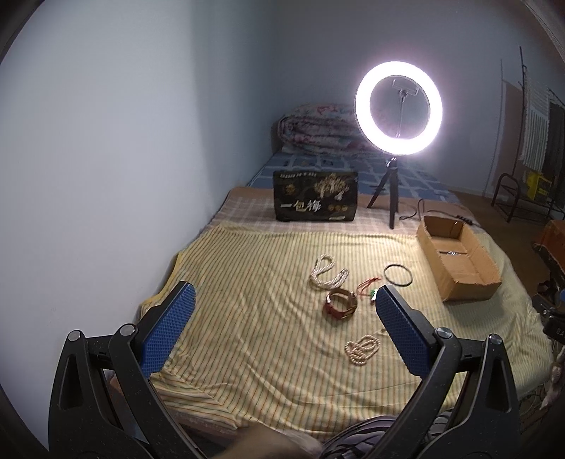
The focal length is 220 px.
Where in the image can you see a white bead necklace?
[322, 284]

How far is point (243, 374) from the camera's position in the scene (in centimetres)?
26.7

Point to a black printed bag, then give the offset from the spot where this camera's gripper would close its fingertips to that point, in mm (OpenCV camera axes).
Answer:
(315, 201), offset (91, -94, 472)

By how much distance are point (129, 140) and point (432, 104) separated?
2.349ft

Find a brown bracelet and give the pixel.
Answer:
(341, 304)

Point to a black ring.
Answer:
(398, 274)

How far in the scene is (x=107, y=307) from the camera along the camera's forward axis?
263mm

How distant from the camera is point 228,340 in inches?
12.51

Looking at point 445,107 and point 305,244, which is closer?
point 305,244

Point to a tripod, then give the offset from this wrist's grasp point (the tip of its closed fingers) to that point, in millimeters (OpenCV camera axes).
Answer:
(393, 187), offset (325, -140, 446)

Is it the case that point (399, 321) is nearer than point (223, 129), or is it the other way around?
point (399, 321)

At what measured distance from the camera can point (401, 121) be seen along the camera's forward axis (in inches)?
18.89

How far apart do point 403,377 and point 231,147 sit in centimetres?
81.7

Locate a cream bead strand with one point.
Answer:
(362, 350)

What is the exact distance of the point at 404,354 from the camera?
69 millimetres

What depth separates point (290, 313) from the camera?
365mm

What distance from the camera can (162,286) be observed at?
0.428 meters

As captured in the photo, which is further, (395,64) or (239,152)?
(239,152)

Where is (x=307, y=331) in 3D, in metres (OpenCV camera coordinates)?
(0.041, 0.183, 0.335)

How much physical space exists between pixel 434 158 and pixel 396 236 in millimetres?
1662

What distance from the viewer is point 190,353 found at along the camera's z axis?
28.9cm

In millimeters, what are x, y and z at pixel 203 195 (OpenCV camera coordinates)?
(-231, -80, 598)

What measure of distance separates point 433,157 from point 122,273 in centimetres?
225.1
